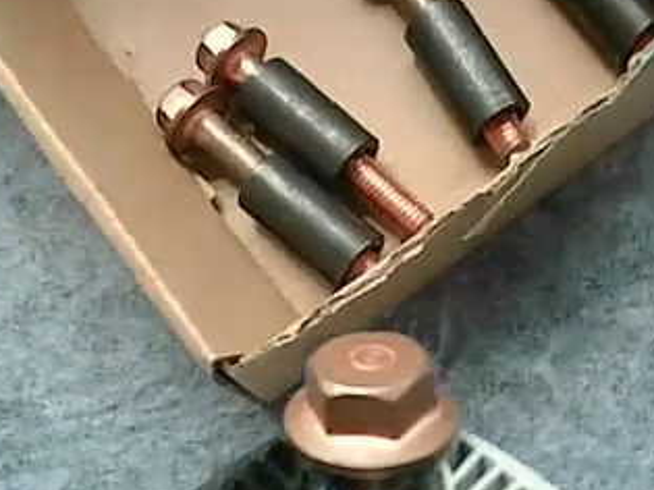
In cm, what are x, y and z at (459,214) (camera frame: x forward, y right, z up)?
(19.4, 2.8, 0.6)

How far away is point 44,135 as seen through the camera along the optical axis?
0.203m

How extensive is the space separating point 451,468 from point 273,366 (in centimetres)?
8.9

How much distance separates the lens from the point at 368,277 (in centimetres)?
18.9

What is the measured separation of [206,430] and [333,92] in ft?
0.313

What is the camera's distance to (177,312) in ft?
0.615

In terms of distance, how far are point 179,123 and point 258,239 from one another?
0.035 metres

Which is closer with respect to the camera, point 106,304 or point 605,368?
point 605,368

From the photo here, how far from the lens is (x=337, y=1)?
264 millimetres

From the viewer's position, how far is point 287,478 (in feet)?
0.368

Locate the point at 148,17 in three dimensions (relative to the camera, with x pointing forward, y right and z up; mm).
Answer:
(269, -49, 63)

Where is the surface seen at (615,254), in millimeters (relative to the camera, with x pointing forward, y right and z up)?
(234, 73, -2)

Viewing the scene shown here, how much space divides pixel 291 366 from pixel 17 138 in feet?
0.365

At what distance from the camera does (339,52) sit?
0.849ft

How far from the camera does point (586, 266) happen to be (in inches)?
9.22

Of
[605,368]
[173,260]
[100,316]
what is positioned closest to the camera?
[173,260]

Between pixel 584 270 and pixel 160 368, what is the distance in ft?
0.362

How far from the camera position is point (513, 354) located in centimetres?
23.0

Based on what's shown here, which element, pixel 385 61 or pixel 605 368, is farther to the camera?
pixel 385 61

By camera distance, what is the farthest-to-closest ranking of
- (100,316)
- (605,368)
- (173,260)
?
(100,316)
(605,368)
(173,260)

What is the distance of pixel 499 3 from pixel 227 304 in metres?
0.117

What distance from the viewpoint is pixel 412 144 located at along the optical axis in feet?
0.814
